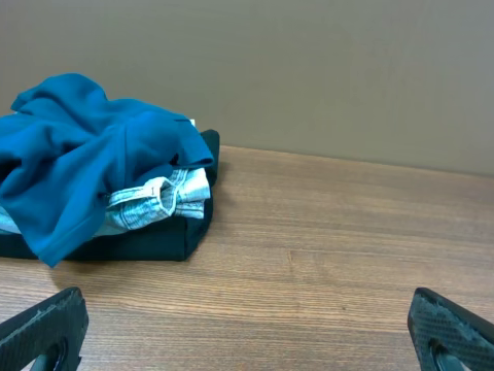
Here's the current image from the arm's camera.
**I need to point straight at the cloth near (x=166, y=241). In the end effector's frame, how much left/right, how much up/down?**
Left by 8.5 cm, down by 12.5 cm.

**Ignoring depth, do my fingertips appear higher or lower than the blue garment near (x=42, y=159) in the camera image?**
Lower.

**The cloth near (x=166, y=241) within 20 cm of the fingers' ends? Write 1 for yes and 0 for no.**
0

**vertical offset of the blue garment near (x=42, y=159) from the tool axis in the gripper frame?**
Down by 3.2 cm.

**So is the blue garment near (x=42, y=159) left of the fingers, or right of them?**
Left.

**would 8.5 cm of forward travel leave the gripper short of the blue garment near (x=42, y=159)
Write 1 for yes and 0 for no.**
1

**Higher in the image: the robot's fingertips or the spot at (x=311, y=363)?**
The robot's fingertips.

